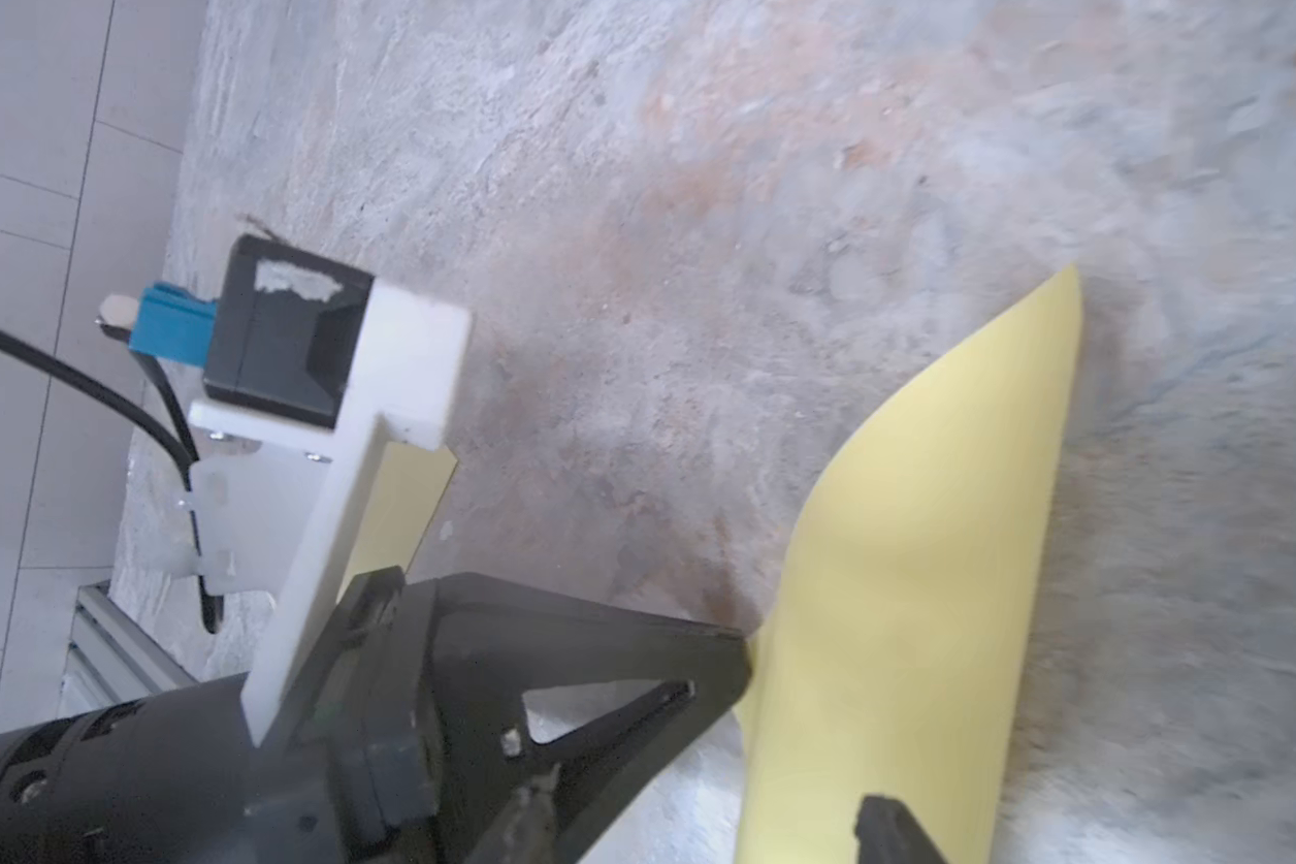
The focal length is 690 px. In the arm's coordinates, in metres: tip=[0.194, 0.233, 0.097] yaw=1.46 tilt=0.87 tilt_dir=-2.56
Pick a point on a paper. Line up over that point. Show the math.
Paper: pixel (919, 581)
Where the gripper would land: (917, 722)
Error right in the picture ~ 0.002 m
Error up in the picture ~ 0.029 m
Picture right, in the arm's axes = (cos(yaw), sin(yaw)) = (cos(1.46), sin(1.46)) = (0.111, 0.994)
Picture up, in the arm's axes = (-sin(yaw), cos(yaw)) = (-0.994, 0.111)
Move = error right * picture right + error up * picture up = 0.002 * (0.111, 0.994) + 0.029 * (-0.994, 0.111) = (-0.029, 0.005) m
New position = tip + move = (0.194, 0.233) + (-0.029, 0.005) = (0.165, 0.238) m
Distance to move = sqrt((-0.029)**2 + 0.005**2) = 0.029 m
Lined up before moving (within 0.02 m)? 0.029 >= 0.02, so no
